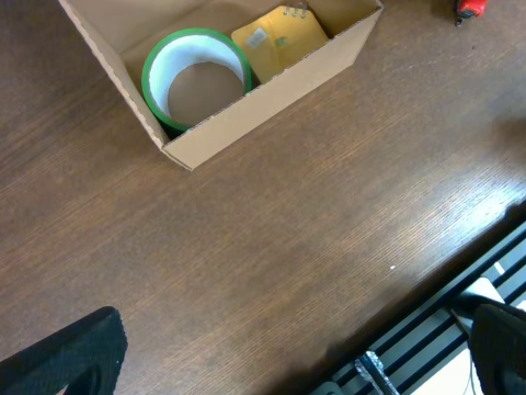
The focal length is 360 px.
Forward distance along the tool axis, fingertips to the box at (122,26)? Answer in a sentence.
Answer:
The forward offset of the box at (122,26) from the gripper's fingertips along the gripper's pointing direction is 29.1cm.
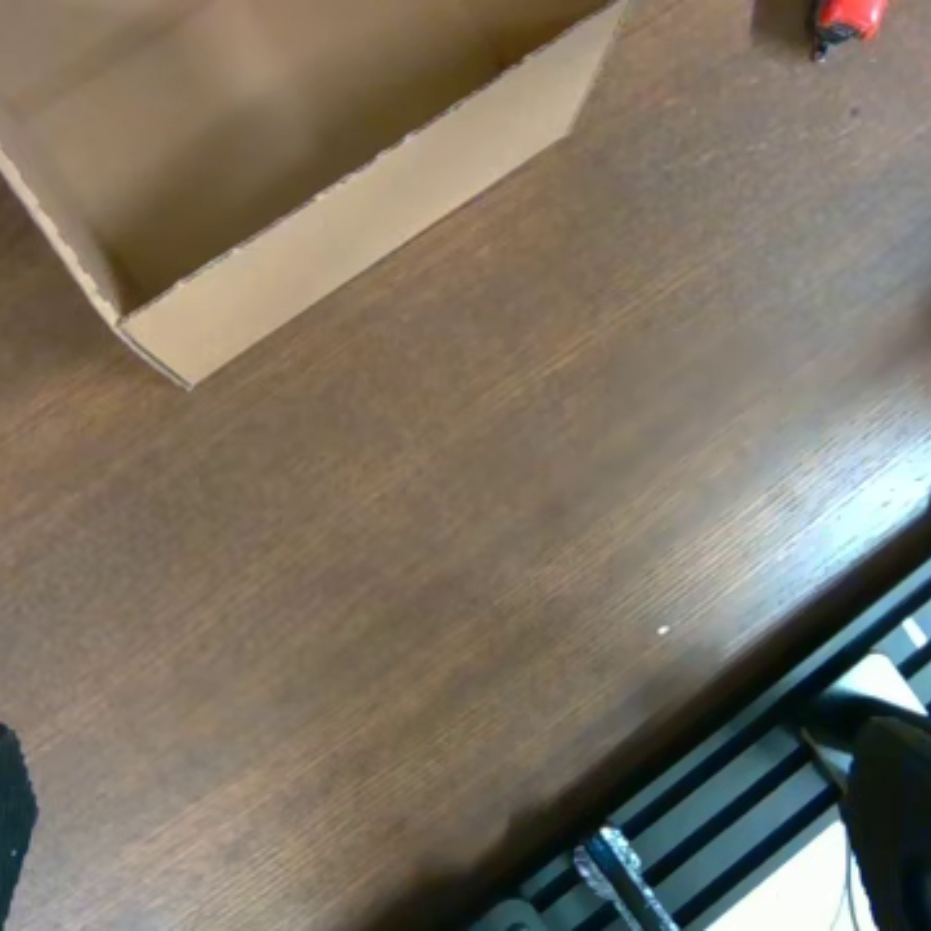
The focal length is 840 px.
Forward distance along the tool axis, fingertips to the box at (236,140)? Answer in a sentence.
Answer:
The forward offset of the box at (236,140) from the gripper's fingertips along the gripper's pointing direction is 29.9cm.
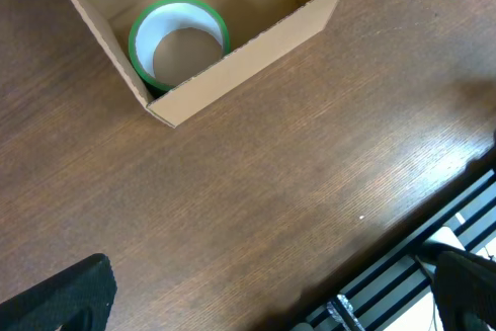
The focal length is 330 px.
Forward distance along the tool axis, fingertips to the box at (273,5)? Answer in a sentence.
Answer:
The forward offset of the box at (273,5) from the gripper's fingertips along the gripper's pointing direction is 31.9cm.
